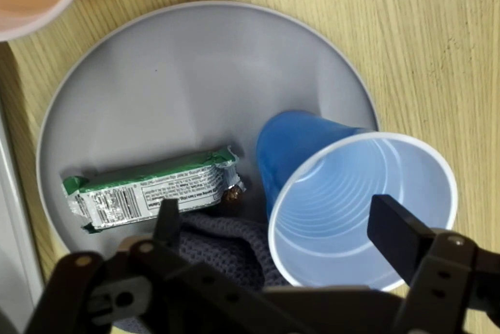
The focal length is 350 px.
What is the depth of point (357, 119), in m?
0.27
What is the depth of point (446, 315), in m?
0.07
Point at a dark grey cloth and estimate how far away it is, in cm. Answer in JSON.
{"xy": [224, 247], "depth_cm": 24.1}
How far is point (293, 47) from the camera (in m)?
0.24
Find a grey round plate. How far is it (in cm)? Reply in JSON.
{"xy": [185, 72], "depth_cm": 25.2}
